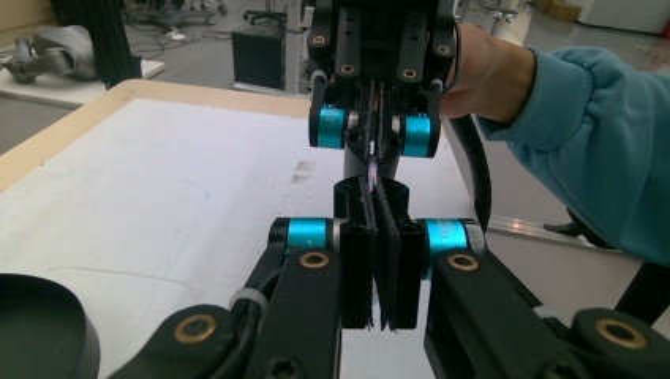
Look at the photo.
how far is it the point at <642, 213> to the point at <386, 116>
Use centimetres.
26.2 centimetres
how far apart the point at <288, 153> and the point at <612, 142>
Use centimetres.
33.9 centimetres
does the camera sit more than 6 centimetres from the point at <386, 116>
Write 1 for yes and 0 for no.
1
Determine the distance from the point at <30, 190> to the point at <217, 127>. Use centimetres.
22.3 centimetres
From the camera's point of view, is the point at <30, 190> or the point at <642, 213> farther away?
the point at <30, 190>
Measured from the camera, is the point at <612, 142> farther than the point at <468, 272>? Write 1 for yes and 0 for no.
1
